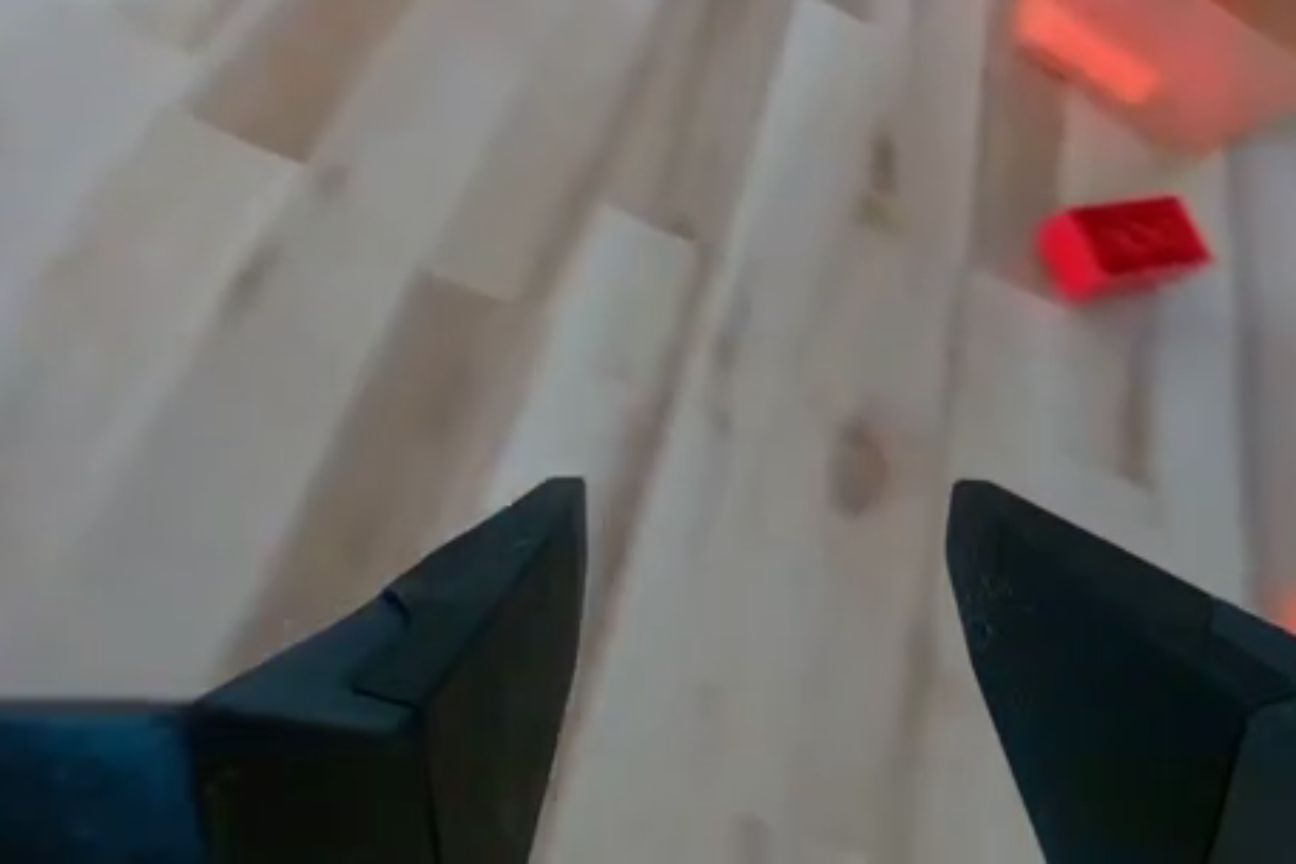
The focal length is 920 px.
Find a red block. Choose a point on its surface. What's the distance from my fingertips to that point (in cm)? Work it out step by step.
Where the fingertips would meet: at (785, 528), depth ≈ 11.0 cm
Red block: at (1121, 245), depth ≈ 35.4 cm
Ahead = object depth - fingertip depth = 35.4 - 11.0 = 24.4 cm
Right of the fingertips ≈ 15.3 cm
Down from the fingertips ≈ -6.6 cm
Straight-line distance = sqrt(ahead^2 + right^2 + down^2) = sqrt(24.4^2 + 15.3^2 + (-6.6)^2) = 29.5 cm
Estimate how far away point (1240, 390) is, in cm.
37.7
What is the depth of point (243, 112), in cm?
27.9
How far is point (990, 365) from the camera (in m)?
0.338
